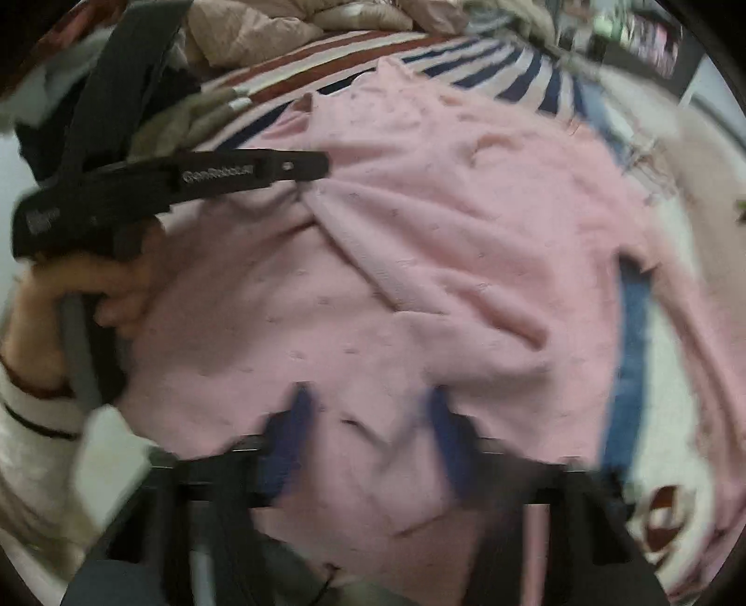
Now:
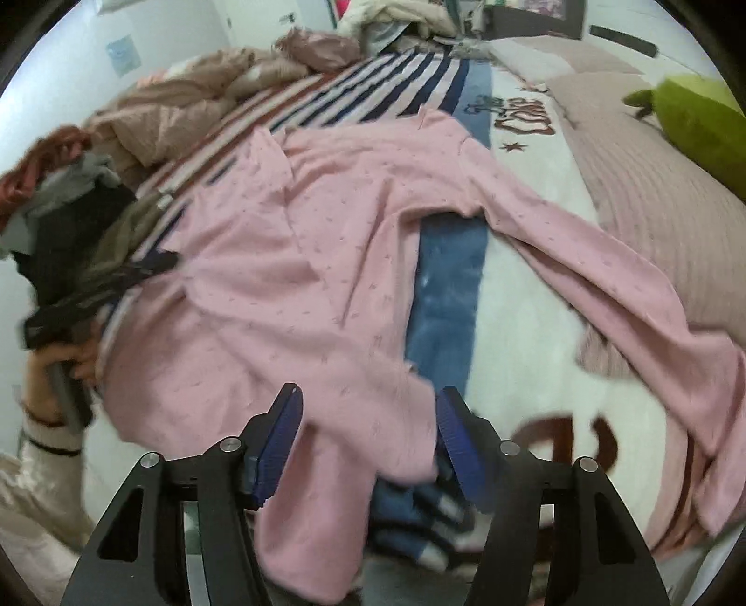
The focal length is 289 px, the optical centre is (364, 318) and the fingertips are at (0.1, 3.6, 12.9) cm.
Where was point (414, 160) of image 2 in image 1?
[589, 176]
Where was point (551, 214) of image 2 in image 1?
[698, 296]
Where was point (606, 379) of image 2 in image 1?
[701, 463]
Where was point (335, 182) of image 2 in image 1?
[512, 160]
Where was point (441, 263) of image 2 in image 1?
[626, 313]
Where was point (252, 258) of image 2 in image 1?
[444, 211]
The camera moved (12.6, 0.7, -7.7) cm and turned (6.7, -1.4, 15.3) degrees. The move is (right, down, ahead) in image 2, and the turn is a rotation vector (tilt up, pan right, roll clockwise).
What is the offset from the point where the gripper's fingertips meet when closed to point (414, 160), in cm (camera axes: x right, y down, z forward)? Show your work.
Match in image 1: (589, 176)
Lens distortion: too large to triangulate
Depth ≈ 27.5 cm
Right of the camera ≈ 5.4 cm
Down from the camera ≈ -17.1 cm
Offset = (right, down, depth) − fingertips = (5.4, -17.1, 27.5) − (0.1, 3.6, 12.9) = (5.3, -20.7, 14.6) cm
Is that point where the fingertips would close? no
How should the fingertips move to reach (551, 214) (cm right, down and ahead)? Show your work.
Match in image 1: (698, 296)
Lens distortion: too large to triangulate
Depth ≈ 18.8 cm
Right of the camera ≈ 15.2 cm
Down from the camera ≈ -8.5 cm
Offset = (right, down, depth) − fingertips = (15.2, -8.5, 18.8) − (0.1, 3.6, 12.9) = (15.1, -12.1, 5.9) cm
Is that point where the fingertips would close? no
